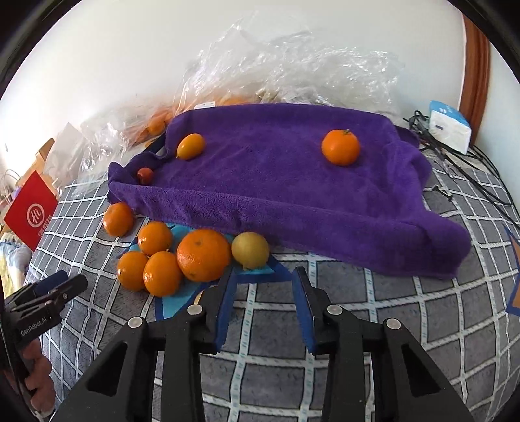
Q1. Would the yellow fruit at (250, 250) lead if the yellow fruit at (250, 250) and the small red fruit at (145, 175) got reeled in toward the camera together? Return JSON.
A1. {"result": "yes"}

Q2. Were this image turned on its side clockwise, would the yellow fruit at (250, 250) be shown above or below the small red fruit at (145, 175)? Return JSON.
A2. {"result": "below"}

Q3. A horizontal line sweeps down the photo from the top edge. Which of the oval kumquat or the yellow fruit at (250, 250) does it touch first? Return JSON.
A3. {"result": "the oval kumquat"}

